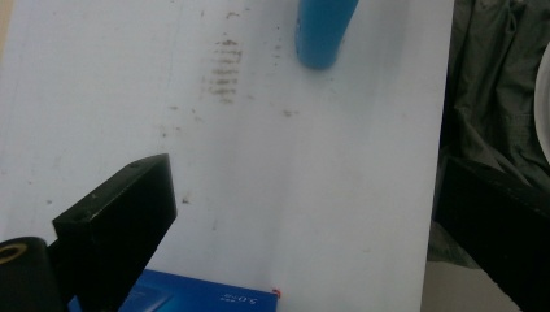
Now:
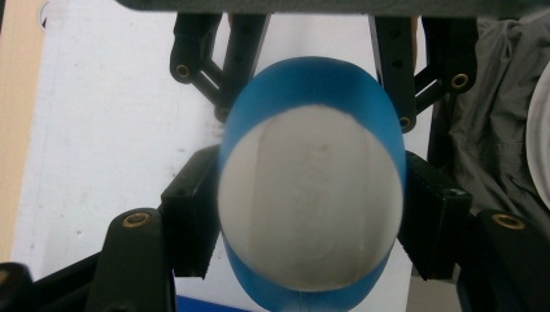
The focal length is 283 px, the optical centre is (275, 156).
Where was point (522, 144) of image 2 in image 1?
[530, 116]
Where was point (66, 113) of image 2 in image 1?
[41, 67]
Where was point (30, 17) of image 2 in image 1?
out of view
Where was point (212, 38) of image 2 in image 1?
moved
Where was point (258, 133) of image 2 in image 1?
moved
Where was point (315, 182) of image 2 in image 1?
out of view
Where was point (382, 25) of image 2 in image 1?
moved
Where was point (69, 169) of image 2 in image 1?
[41, 130]
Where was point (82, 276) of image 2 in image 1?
on the gripper
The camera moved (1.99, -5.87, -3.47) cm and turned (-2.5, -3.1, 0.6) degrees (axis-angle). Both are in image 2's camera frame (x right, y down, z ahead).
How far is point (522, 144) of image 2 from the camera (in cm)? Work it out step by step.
Match in image 1: (530, 116)
Lens distortion: small
Corrected for the turn = (530, 116) rotated by (2.5, 3.1, -0.6) degrees = (561, 98)
Parallax in y = 98 - 144 = -46 px
Pixels from centre = 98 - 156 = -58 px
Depth = (focal length * move down - pixels from centre * move ahead) / parallax = (283 * (-5.87) - (-58) * (-3.47)) / (-46) = (-1661.21 - 201.26) / (-46) = -1862.47 / (-46) = 40.5 cm
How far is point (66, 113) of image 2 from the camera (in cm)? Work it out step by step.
Match in image 1: (41, 67)
Lens distortion: small
Corrected for the turn = (41, 67) rotated by (2.5, 3.1, -0.6) degrees = (62, 60)
Parallax in y = 60 - 113 = -53 px
Pixels from centre = 60 - 156 = -96 px
Depth = (focal length * move down - pixels from centre * move ahead) / parallax = (283 * (-5.87) - (-96) * (-3.47)) / (-53) = (-1661.21 - 333.12) / (-53) = -1994.33 / (-53) = 37.6 cm
